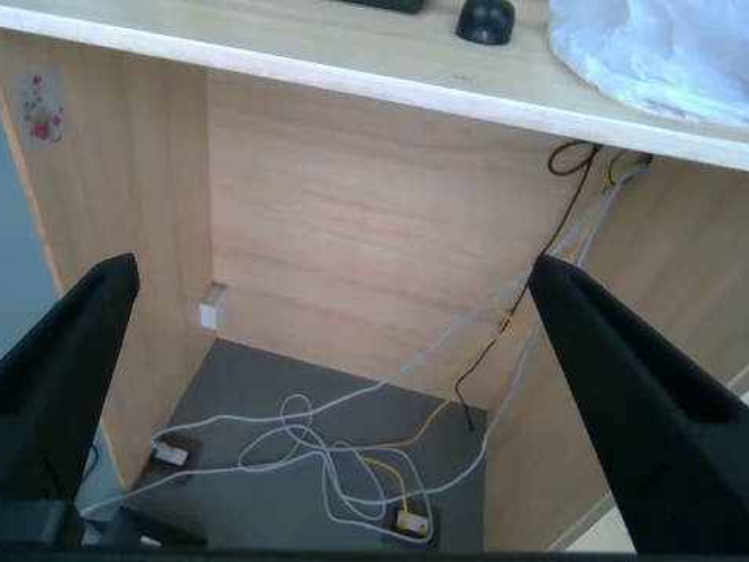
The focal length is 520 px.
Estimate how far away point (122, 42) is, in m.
0.406
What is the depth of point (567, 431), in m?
0.831
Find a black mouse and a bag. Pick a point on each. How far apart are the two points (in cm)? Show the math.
Black mouse: pixel (479, 28), depth ≈ 46.3 cm
Bag: pixel (695, 60), depth ≈ 36.9 cm
Offset across the image ≈ 13.9 cm
Depth offset = 46.3 − 36.9 = 9.4 cm
Straight-line distance = √(offset across the image² + depth offset²) = √(13.9² + 9.4²) = 16.8 cm
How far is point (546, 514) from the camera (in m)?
0.837
